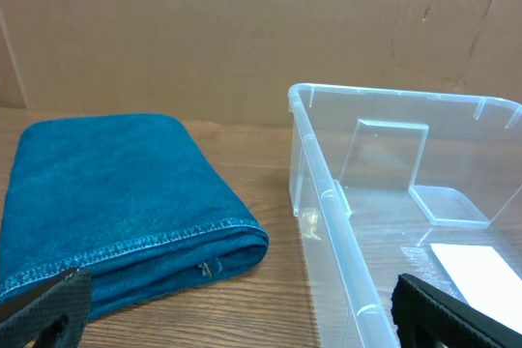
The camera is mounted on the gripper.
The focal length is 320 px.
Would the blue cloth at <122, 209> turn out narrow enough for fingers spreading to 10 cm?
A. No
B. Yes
A
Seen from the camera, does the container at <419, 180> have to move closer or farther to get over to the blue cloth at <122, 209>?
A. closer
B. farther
A
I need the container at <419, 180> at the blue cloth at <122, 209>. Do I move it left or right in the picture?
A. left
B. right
A
